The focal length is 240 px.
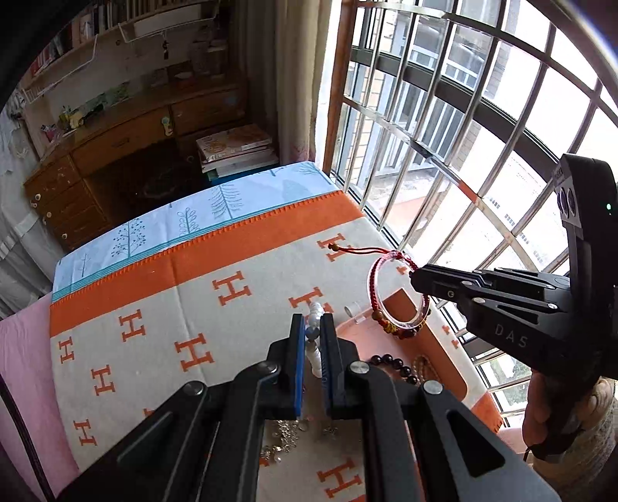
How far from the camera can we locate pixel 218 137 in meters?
0.758

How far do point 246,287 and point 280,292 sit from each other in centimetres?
5.1

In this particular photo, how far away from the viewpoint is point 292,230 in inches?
15.56

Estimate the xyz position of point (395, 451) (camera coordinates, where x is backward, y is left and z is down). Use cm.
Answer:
(-4.2, -2.2, 4.8)

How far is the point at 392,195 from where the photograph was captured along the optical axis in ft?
2.323

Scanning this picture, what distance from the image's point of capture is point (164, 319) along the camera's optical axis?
0.292m

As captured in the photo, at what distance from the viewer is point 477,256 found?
49.0cm

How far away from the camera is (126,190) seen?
1.006 m

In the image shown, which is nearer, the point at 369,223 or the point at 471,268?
the point at 369,223

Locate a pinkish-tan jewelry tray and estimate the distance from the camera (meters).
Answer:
(443, 359), 0.253 meters

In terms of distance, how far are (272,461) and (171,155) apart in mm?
1245

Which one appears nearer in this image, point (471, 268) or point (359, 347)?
point (359, 347)

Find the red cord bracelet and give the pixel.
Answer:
[373,289]

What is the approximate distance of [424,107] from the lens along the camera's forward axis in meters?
0.455

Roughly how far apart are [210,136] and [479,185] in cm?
89.2

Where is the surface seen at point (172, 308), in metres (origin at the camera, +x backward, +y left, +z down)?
(-0.302, 0.197, 0.068)

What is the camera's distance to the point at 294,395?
7.2cm

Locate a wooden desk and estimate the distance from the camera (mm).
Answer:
(128, 142), 680 mm

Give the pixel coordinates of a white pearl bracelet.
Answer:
(315, 309)

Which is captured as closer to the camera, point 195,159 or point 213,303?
point 213,303

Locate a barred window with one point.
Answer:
(443, 135)

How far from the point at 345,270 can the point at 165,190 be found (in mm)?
1151
